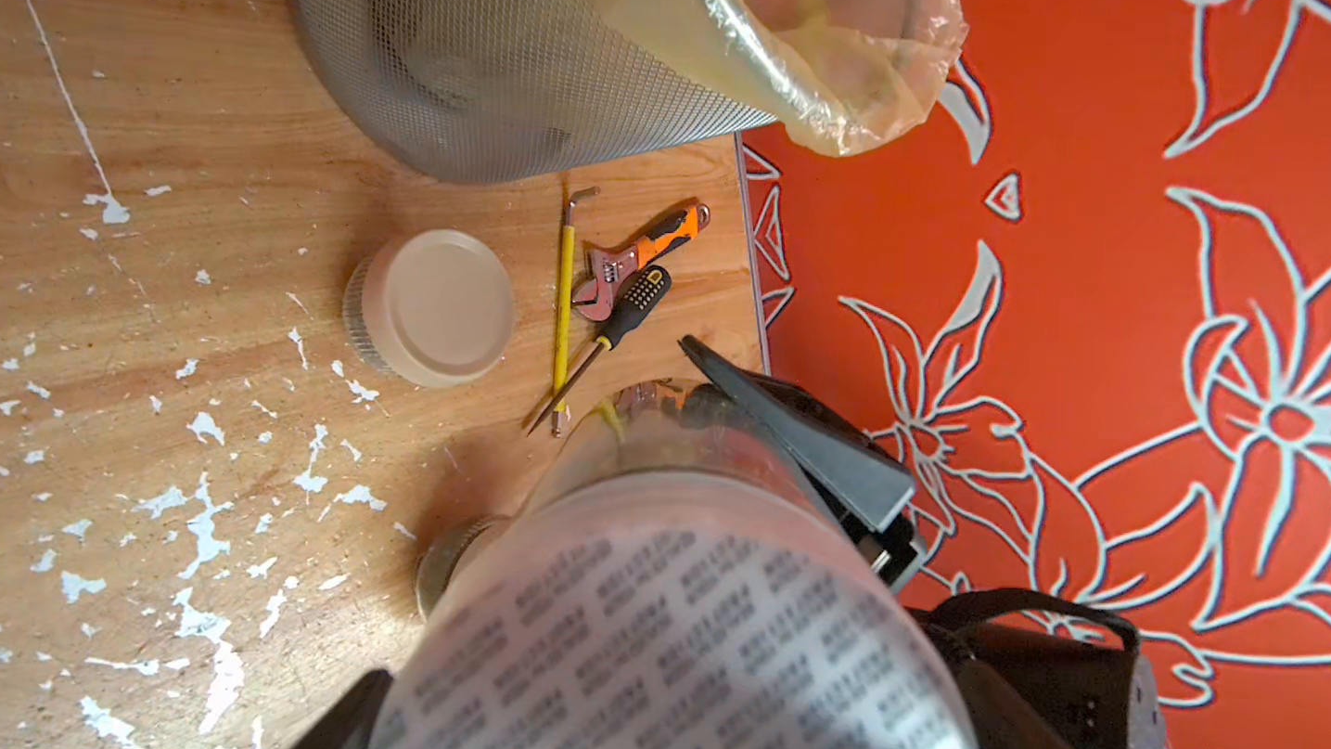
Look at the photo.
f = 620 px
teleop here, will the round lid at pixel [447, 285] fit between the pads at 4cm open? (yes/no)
no

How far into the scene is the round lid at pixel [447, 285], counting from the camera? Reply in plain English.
That's 34.4cm.

